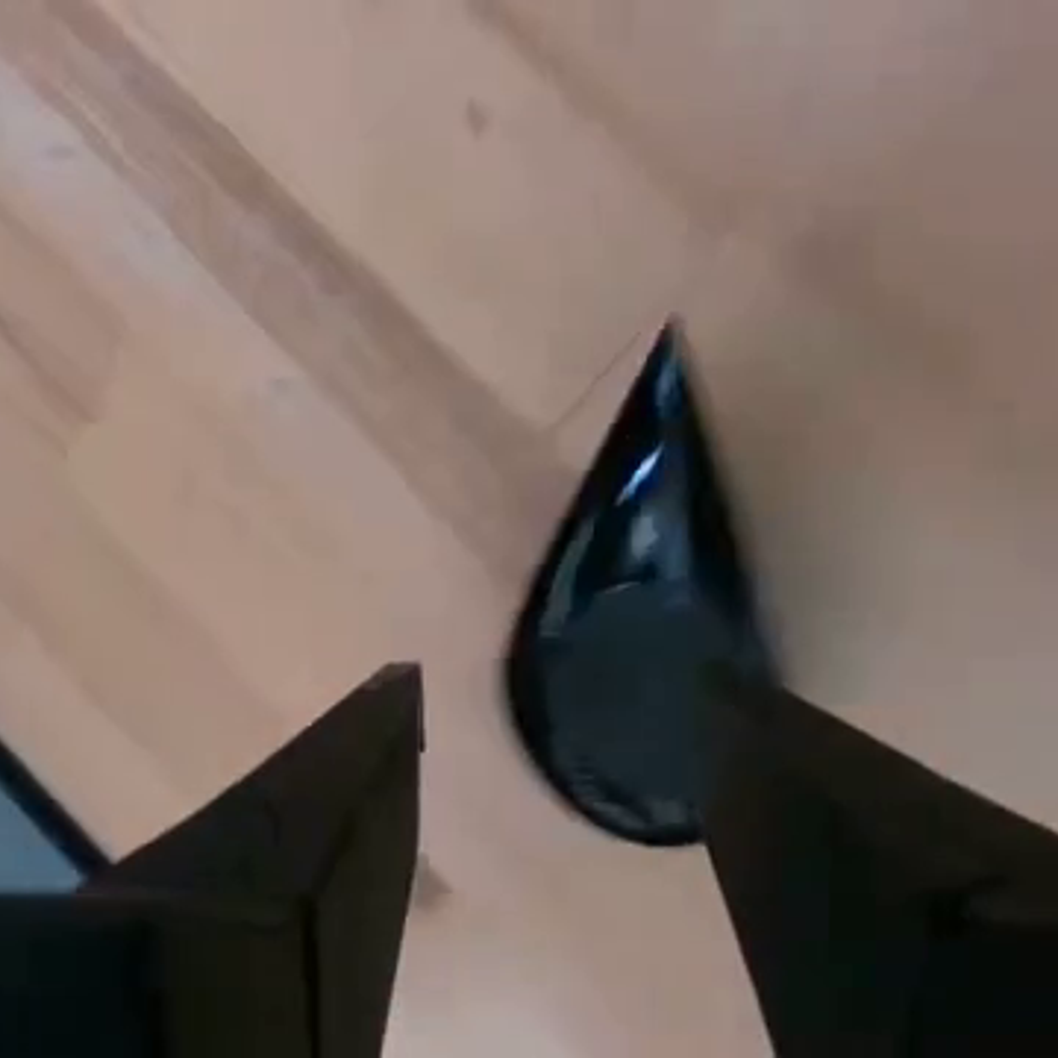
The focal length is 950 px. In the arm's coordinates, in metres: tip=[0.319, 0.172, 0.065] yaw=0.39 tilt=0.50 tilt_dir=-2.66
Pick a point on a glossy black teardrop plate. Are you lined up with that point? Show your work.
Glossy black teardrop plate: at (627, 630)
Going straight down, the gripper lands at: (675, 541)
Offset right in the picture ≈ -0.006 m
Offset up in the picture ≈ -0.017 m
Picture right, in the arm's axes = (cos(yaw), sin(yaw)) = (cos(0.39), sin(0.39)) = (0.925, 0.380)
Picture up, in the arm's axes = (-sin(yaw), cos(yaw)) = (-0.380, 0.925)
Move = offset right · picture right + offset up · picture up = -0.006 · (0.925, 0.380) + (-0.017) · (-0.380, 0.925) = (0.001, -0.018) m
New position = tip + move = (0.319, 0.172) + (0.001, -0.018) = (0.320, 0.154) m
Length of the move = √(0.001² + (-0.018)²) = 0.018 m
Lined up (within 0.02 m)? 0.018 < 0.02, so yes
